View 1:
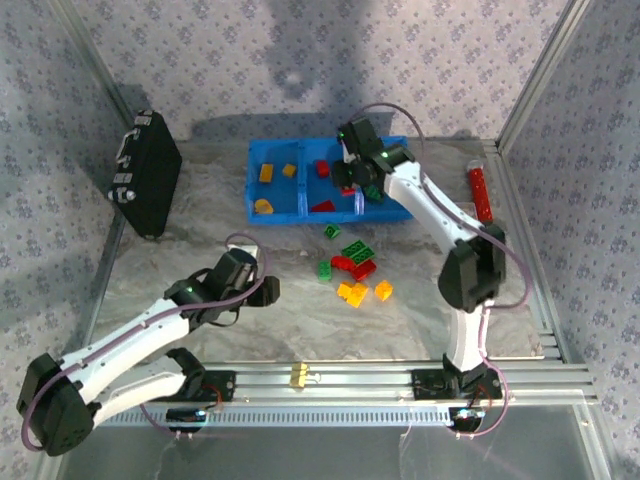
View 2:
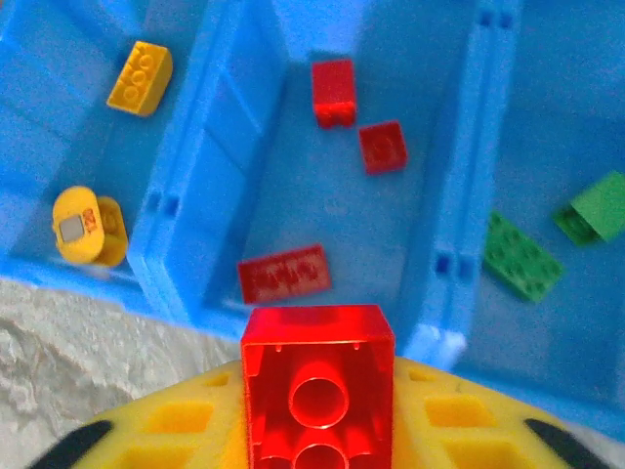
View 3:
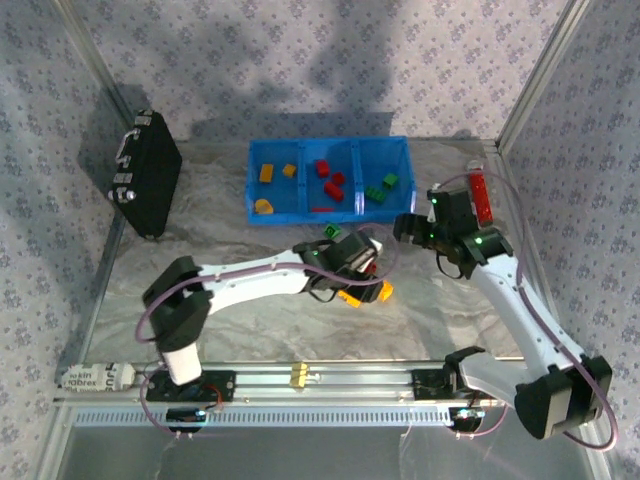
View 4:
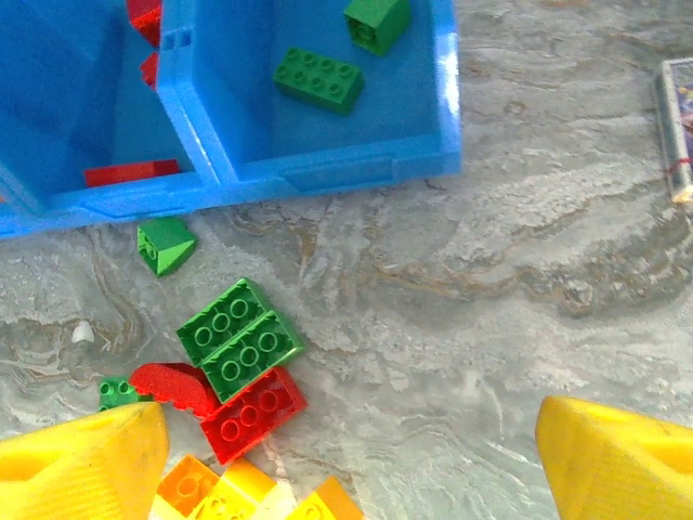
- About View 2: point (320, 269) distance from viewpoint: 28 centimeters
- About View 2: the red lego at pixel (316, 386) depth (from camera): 7 centimeters
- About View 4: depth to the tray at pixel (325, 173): 27 centimeters
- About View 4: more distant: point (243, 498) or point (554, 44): point (554, 44)
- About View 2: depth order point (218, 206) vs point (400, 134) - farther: point (400, 134)
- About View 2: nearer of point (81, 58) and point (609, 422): point (609, 422)
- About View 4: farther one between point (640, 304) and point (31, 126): point (31, 126)
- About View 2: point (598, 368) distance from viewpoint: 26 centimeters
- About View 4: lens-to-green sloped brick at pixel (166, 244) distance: 31 centimeters
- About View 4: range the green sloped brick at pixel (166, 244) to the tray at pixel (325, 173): 13 centimeters
